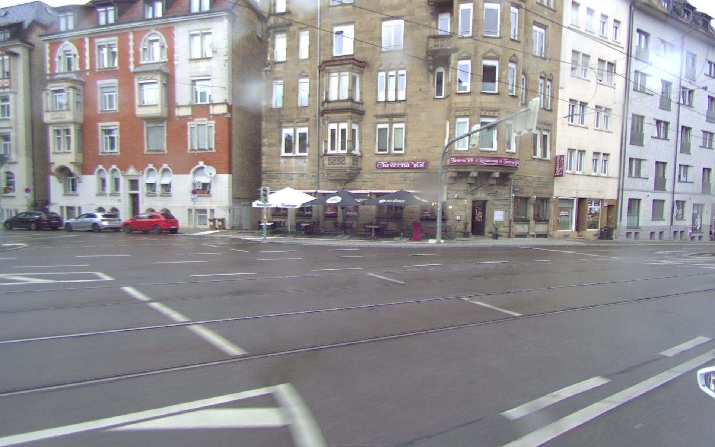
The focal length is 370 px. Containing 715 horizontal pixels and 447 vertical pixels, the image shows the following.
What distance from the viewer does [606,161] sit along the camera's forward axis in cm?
3065

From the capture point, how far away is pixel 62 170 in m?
33.5

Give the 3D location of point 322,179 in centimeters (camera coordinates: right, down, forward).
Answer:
(-276, -330, 2695)

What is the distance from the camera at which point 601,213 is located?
101 ft

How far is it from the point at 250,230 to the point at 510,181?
61.5 feet

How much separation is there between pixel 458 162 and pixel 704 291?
16.0 m

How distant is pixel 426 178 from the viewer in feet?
81.9

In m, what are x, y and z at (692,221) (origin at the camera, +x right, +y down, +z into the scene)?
(35.01, -0.54, 38.64)

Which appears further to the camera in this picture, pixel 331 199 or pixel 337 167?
pixel 337 167

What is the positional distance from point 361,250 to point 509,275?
6116 mm

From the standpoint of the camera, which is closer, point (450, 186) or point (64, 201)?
point (450, 186)

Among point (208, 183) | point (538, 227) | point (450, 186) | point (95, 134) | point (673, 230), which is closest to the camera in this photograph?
point (450, 186)

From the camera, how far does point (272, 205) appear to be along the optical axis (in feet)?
93.3

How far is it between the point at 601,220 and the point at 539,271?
2526cm

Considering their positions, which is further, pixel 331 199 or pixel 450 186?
pixel 450 186

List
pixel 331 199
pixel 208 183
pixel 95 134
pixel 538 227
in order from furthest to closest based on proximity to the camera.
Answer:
pixel 95 134
pixel 208 183
pixel 538 227
pixel 331 199

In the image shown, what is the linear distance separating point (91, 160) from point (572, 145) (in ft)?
133

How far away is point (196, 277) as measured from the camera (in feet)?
25.6

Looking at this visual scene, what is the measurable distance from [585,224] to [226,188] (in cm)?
2979

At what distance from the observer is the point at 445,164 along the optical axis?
2404cm

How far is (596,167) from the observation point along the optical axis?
30093mm

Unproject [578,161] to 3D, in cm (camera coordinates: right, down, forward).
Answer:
(1749, -500, 2943)

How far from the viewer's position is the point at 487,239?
22195 millimetres
